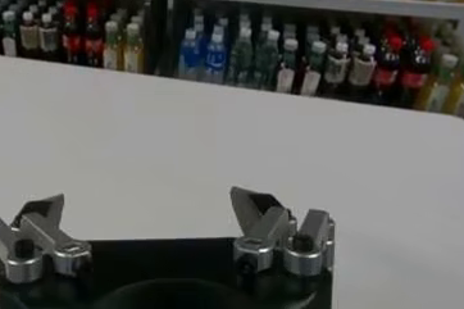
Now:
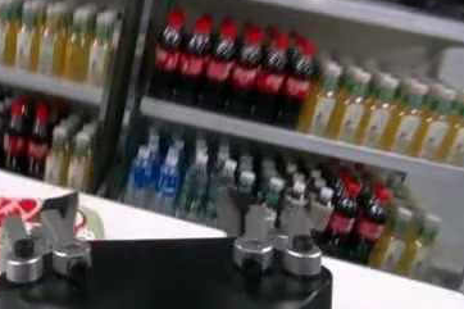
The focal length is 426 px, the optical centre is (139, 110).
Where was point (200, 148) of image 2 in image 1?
[244, 22]
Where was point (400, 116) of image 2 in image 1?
out of view
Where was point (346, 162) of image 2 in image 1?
[392, 17]
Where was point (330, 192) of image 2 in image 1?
[372, 49]
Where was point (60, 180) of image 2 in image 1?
[118, 68]
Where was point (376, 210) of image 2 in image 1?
[420, 60]
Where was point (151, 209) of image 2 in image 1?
[203, 81]
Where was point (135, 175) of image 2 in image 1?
[184, 55]
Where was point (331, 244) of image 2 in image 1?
[374, 97]
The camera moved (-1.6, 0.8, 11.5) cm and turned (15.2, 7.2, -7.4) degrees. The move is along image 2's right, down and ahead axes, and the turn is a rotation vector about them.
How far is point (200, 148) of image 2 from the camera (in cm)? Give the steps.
Same point in image 1: (244, 22)
Lens distortion: small
Corrected for the turn = (244, 22) rotated by (-15.2, -7.2, 7.4) degrees = (190, 147)
Disparity in x = 190 - 200 = -10 px
Pixels from centre = 190 - 139 = 51 px
Depth = (focal length * move right - pixels from centre * move ahead) / disparity = (426 * (-1.6) - 51 * 11.5) / (-10) = (-681.6 - 586.5) / (-10) = -1268.1 / (-10) = 126.8 cm
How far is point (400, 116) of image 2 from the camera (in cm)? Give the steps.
Same point in image 1: out of view, so can't triangulate
Depth ≈ 109.2 cm
